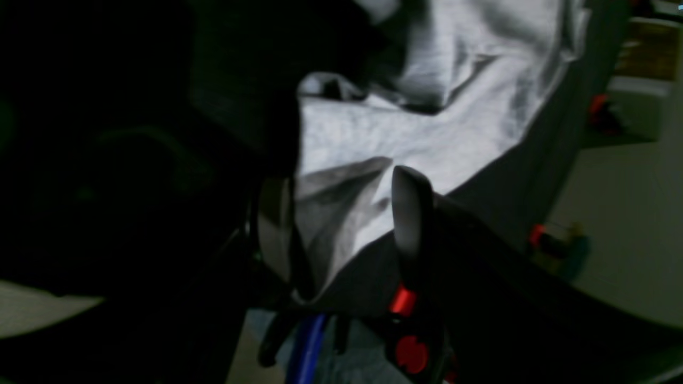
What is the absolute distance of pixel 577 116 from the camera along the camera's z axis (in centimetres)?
38.1

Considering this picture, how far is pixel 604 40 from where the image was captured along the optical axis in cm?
36.4

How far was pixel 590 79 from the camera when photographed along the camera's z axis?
374mm

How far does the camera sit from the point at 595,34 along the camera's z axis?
0.328 m

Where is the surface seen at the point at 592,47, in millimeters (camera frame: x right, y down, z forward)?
(289, -168, 333)

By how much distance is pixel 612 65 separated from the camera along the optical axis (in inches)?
17.47

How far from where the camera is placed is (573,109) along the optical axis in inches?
14.07

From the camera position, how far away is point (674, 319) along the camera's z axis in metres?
1.510

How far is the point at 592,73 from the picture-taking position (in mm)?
372

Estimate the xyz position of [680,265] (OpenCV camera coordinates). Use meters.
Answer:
(1.827, 0.392, 1.541)

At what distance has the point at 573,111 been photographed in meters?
0.361

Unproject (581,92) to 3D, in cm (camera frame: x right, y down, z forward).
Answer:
(29.5, -12.4, 35.8)
